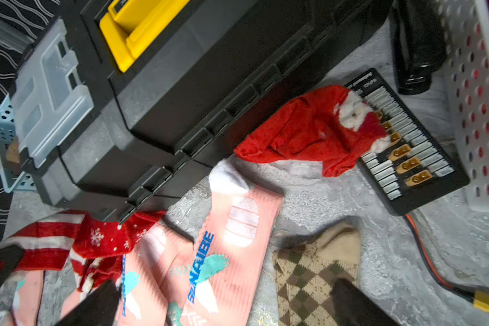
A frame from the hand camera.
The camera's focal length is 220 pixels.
Should the gripper head right in the camera's view if it wants to get sideways closer to the brown argyle sock at [307, 281]?

yes

If the photo were rotated 90 degrees clockwise, which would be further right: the pink socks at [222, 257] or the red Santa sock at [307, 129]?

the red Santa sock

If this photo were rotated 180 degrees, would the snowflake sock at [108, 237] end up right of centre?

yes

Suppose the robot picks up the snowflake sock at [108, 237], then the red Santa sock at [307, 129]. Which way does its hand move between the picks, left or right?

right

Turn this photo upside down. Is the gripper then to the right or left of the red Santa sock at [307, 129]?

right

Drawing a vertical line through the brown argyle sock at [307, 281], how many of the pink socks at [222, 257] and the brown argyle sock at [307, 281] lie strictly to its left in the picture: none or one?

one

